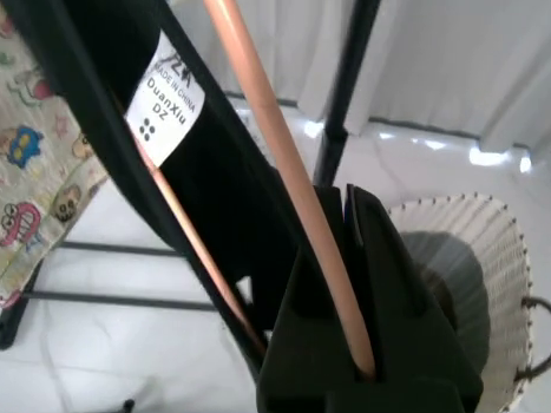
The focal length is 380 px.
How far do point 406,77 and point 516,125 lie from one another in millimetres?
408

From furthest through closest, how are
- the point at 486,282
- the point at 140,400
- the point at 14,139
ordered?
1. the point at 140,400
2. the point at 486,282
3. the point at 14,139

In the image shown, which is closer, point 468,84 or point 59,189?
point 59,189

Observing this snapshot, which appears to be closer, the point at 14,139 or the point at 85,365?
the point at 14,139

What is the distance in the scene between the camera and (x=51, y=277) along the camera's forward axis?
107.6 centimetres

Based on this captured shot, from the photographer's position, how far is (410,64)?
108.2cm

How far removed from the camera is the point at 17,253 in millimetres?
428

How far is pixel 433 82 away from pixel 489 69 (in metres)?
0.157

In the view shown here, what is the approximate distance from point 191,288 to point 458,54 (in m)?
0.990

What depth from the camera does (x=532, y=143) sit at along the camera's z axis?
124.5 centimetres

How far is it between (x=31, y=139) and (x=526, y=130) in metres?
1.356

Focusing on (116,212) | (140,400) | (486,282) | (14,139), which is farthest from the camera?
(116,212)

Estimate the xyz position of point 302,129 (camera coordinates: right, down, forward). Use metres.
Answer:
(0.093, -0.267, 1.323)

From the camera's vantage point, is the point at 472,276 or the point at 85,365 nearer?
the point at 472,276

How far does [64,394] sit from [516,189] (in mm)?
1468

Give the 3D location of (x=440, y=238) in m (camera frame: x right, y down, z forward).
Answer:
(0.381, 0.075, 0.852)

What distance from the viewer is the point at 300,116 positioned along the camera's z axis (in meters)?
1.337

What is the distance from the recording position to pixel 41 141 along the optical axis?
16.90 inches

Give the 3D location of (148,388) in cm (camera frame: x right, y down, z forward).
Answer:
(-31.6, 45.3, 96.7)

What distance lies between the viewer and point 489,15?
0.904 metres

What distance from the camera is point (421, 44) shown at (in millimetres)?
1014

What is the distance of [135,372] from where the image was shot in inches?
38.66

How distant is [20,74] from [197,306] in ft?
2.555
